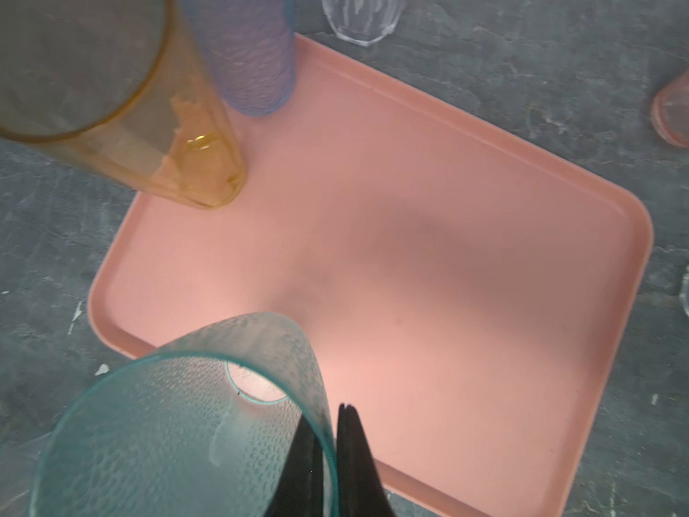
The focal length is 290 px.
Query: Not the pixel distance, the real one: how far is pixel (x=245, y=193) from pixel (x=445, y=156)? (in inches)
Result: 7 inches
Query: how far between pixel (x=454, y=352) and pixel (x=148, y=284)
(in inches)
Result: 10 inches
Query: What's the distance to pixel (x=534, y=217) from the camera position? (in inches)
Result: 10 inches
